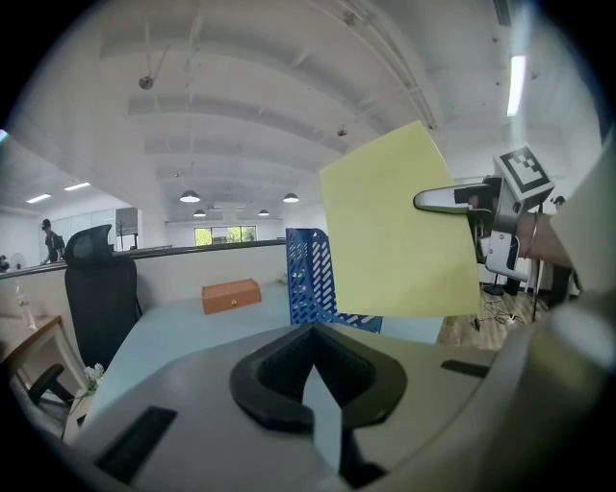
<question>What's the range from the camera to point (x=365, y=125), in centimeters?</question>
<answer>266.0</answer>
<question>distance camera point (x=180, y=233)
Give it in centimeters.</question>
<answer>464.9</answer>
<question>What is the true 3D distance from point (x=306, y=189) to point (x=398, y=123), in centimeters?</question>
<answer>366.5</answer>
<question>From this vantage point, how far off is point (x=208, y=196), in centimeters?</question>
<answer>485.9</answer>
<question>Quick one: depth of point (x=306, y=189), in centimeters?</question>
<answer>528.0</answer>
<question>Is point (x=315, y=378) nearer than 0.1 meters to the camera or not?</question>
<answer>no</answer>
